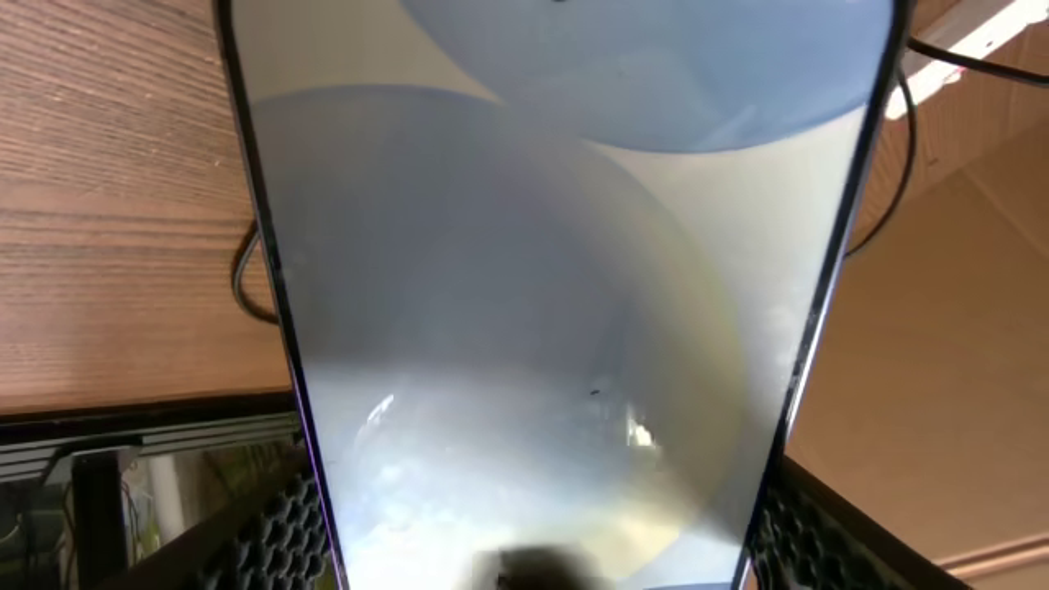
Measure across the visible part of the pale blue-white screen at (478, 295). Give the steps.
Physical span ≈ 7.6 cm
Edge pixels: (277, 295), (830, 295)
Span in the image = 830 - 277 = 553 px
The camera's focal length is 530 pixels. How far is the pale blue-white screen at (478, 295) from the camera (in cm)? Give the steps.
Depth = focal length × physical span / span in the image = 530 × 7.6 / 553 = 7.3 cm
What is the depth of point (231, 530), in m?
0.069
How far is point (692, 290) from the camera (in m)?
0.072
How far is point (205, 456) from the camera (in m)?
0.423
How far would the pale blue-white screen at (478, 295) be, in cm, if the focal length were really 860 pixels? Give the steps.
Depth = focal length × physical span / span in the image = 860 × 7.6 / 553 = 11.8 cm
